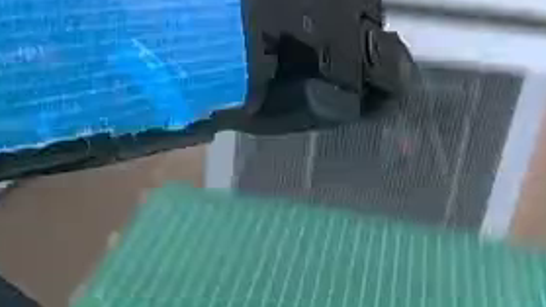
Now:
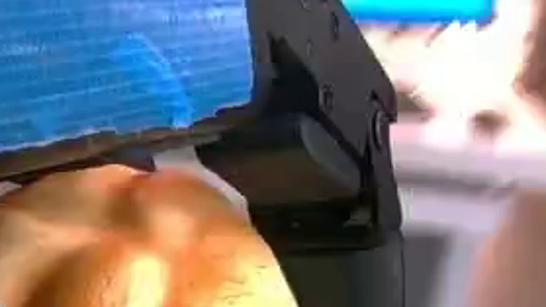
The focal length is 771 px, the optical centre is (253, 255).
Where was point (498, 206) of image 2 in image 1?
out of view
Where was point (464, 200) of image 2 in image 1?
out of view
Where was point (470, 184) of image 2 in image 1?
out of view
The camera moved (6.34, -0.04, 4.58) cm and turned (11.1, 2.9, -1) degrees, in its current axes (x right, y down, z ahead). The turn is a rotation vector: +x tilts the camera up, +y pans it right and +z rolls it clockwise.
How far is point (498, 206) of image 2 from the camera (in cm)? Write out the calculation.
Match in image 1: out of view, so can't triangulate
Estimated depth ≈ 110.7 cm
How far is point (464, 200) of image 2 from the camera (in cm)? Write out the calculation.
Match in image 1: out of view, so can't triangulate
Estimated depth ≈ 110.0 cm
